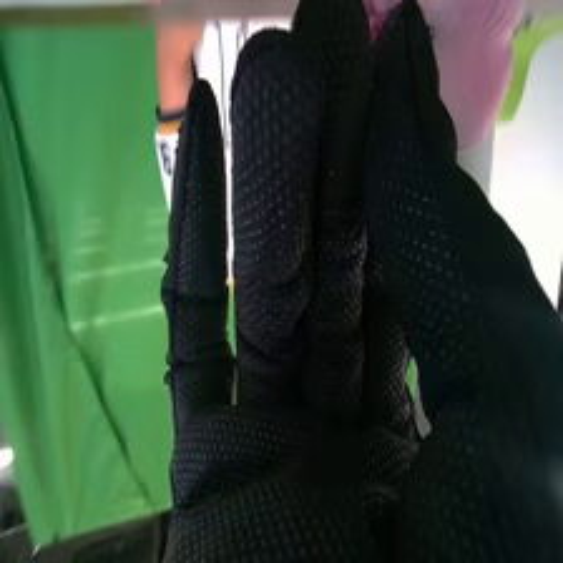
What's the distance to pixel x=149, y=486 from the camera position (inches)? It's roughly 46.9 inches from the lens.
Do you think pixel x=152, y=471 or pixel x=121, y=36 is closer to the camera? Pixel x=121, y=36 is closer.
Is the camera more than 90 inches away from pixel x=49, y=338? no
